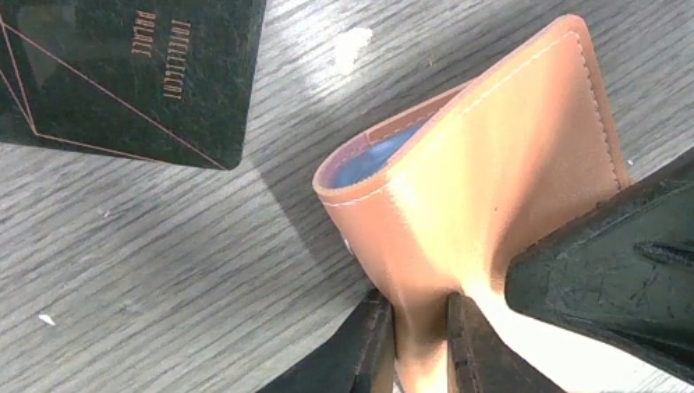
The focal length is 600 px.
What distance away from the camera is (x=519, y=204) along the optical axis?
0.446 ft

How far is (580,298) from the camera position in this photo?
5.03 inches

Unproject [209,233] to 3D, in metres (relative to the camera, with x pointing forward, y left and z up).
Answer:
(0.134, 0.029, -0.008)

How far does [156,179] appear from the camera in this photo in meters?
0.13

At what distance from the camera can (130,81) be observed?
0.12m

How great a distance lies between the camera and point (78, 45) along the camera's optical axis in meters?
0.12

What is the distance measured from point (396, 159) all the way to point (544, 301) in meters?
0.05

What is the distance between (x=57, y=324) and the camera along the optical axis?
12.9 cm

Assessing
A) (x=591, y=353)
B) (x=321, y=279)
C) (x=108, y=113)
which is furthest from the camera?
(x=591, y=353)

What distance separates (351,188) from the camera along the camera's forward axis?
0.391ft

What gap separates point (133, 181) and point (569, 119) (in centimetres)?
9.5

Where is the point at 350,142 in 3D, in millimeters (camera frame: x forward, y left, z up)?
(135, -1, 12)

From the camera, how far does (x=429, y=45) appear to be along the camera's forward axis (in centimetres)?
13.8

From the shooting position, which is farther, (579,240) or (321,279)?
(321,279)

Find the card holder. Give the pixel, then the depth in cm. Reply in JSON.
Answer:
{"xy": [491, 162], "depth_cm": 12.9}

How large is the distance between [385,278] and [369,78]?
0.04m

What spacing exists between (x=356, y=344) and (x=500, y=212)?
1.94 inches

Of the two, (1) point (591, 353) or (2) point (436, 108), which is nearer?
(2) point (436, 108)
